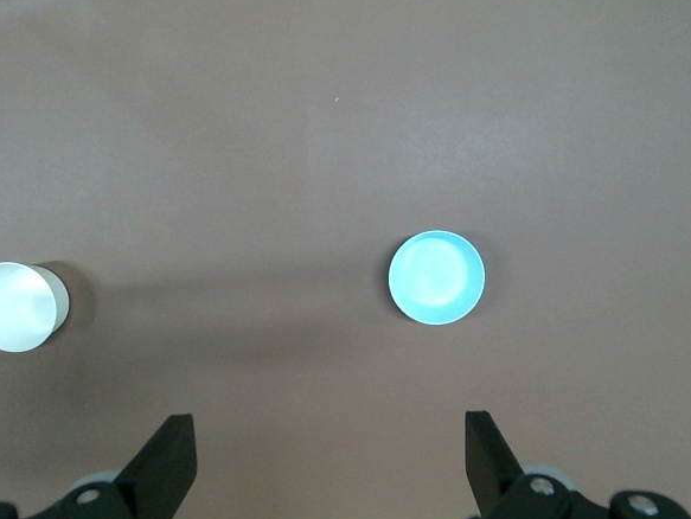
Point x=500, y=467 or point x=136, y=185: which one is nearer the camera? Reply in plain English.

The nearer one is point x=500, y=467.

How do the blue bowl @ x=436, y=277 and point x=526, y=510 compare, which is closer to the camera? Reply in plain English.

Closer: point x=526, y=510

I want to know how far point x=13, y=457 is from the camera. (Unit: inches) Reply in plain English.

Somewhere near 26.9 inches.

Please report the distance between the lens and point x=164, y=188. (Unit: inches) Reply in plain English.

About 24.4 inches.

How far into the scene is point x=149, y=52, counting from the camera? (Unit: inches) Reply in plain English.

I'd say 23.5 inches.

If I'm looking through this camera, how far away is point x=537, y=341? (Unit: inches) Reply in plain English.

24.2 inches from the camera.

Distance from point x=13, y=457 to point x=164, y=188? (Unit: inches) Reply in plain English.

My estimate is 18.0 inches.

